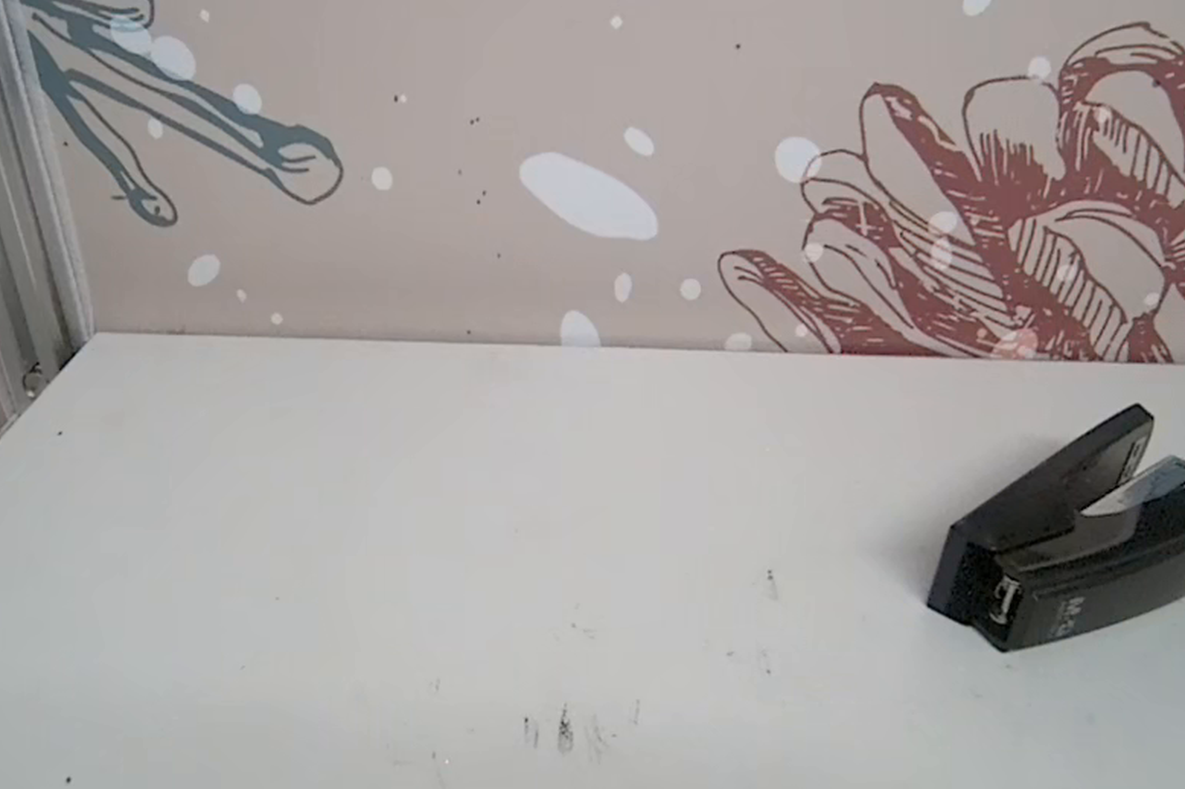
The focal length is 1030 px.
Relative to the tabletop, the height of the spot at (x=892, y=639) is 0.000 meters.
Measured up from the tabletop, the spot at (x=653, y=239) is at 0.028 meters.
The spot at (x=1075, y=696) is 0.000 meters above the tabletop.
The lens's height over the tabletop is 0.205 meters.
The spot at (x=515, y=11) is 0.119 meters above the tabletop.
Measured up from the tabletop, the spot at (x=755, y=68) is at 0.097 meters.
